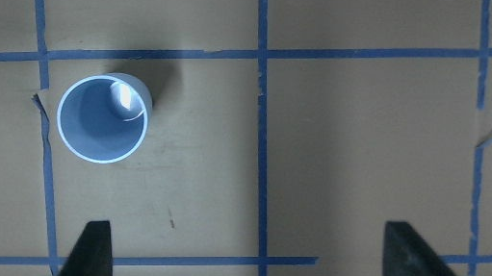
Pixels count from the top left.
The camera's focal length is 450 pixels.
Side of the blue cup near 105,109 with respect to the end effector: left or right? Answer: Left, no doubt.
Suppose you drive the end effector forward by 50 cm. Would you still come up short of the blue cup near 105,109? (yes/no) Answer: no
